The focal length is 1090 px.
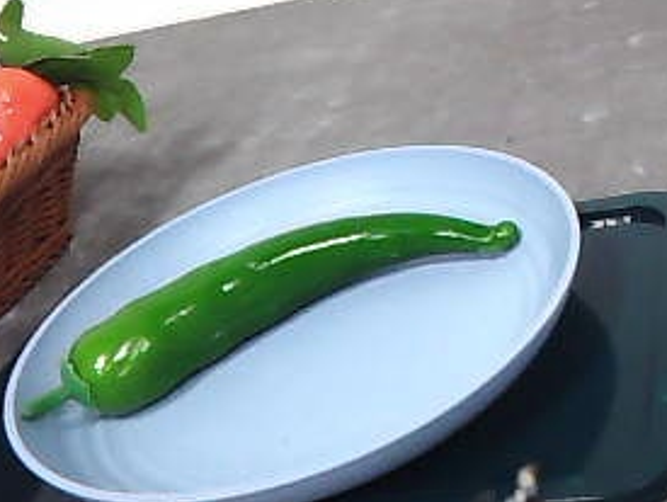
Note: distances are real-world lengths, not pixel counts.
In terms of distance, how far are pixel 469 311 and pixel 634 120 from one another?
0.493ft

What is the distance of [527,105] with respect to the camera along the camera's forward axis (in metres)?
0.518

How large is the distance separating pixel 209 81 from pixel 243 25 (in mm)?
94

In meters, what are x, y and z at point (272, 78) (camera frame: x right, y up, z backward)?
(-0.034, 0.100, -0.659)

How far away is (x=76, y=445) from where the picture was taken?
367mm

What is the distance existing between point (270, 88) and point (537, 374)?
0.353m

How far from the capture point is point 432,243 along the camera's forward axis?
1.299 feet

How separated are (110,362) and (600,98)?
0.836ft

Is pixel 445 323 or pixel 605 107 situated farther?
pixel 605 107

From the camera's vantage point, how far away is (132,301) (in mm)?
423

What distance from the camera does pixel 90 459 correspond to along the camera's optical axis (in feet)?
1.183

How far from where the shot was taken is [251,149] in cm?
57.9

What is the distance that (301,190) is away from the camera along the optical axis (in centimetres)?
44.9

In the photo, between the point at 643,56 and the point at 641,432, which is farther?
the point at 643,56

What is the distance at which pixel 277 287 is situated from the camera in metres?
0.395

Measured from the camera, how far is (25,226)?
0.495 m

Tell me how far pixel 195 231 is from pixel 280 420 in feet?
0.378

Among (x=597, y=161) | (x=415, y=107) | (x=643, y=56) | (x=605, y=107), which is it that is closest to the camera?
(x=597, y=161)

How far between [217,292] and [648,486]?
0.566 ft

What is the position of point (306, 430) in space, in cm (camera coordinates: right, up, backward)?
(-0.8, -5.6, -34.6)

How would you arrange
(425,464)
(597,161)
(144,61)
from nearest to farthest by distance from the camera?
(425,464), (597,161), (144,61)

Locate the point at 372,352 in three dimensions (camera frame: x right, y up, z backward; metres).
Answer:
(0.013, -0.034, -0.371)
